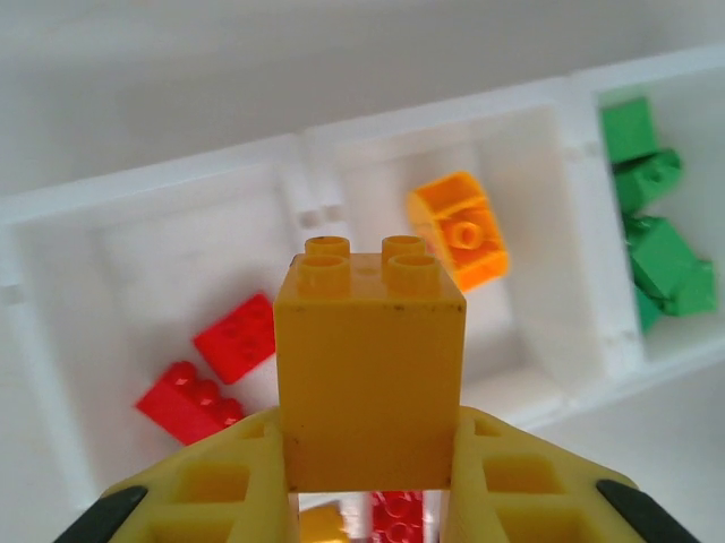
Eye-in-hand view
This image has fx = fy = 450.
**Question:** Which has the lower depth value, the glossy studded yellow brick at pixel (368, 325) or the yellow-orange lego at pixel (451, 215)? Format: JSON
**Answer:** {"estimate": "glossy studded yellow brick"}

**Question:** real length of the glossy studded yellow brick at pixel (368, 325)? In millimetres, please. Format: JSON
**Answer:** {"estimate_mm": 49}

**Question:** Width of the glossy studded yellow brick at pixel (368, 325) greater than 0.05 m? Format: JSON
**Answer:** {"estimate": false}

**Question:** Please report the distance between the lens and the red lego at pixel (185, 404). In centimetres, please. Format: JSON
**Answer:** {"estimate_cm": 21.6}

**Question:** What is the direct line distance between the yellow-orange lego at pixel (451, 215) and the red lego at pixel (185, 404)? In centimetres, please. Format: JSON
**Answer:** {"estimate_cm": 16.2}

